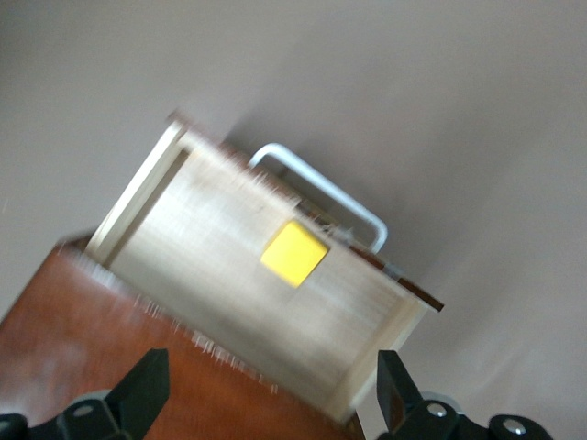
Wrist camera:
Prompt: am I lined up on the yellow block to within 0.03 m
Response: yes

